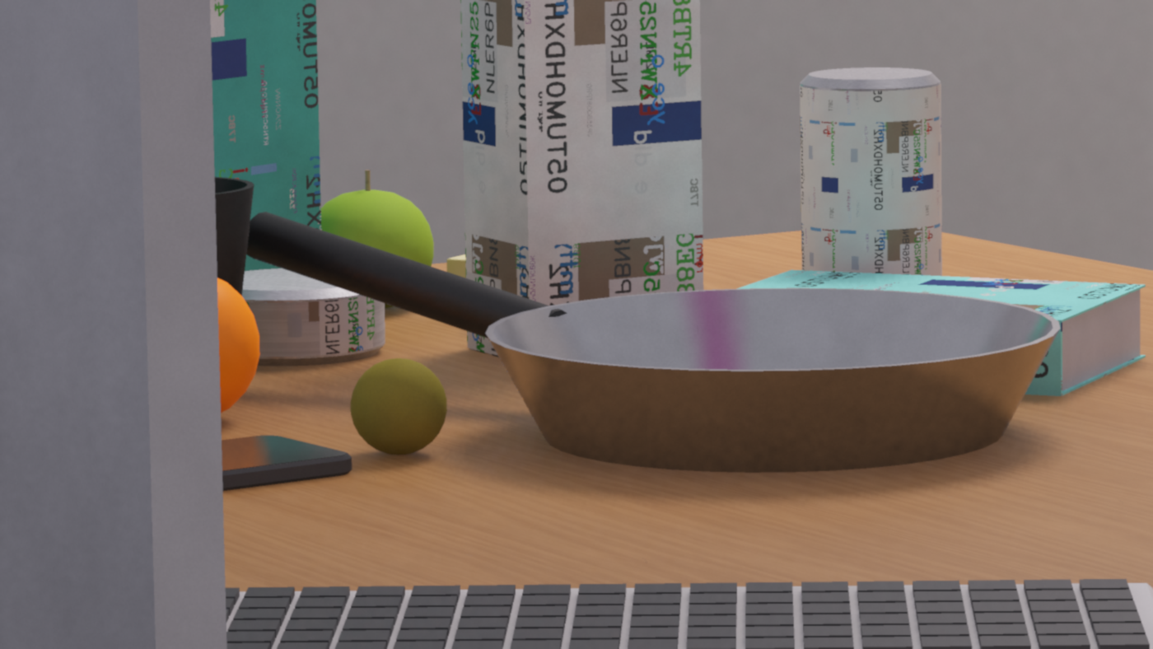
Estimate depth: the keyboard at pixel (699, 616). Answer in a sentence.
The keyboard at pixel (699, 616) lies at roughly 5.9 feet from the camera.
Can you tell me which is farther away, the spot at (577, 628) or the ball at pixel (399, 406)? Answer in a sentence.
For the spot at (577, 628) versus the ball at pixel (399, 406), the deeper object is the ball at pixel (399, 406).
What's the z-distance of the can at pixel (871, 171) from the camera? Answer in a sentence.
The can at pixel (871, 171) is at a depth of 8.2 feet.
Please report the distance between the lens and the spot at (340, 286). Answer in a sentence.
The distance from the camera to the spot at (340, 286) is 7.8 feet.
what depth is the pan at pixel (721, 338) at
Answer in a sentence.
The distance from the camera to the pan at pixel (721, 338) comes out to 7.7 feet.
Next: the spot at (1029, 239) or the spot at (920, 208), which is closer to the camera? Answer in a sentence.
Checking the spot at (1029, 239) against the spot at (920, 208), the one with less depth is the spot at (920, 208).
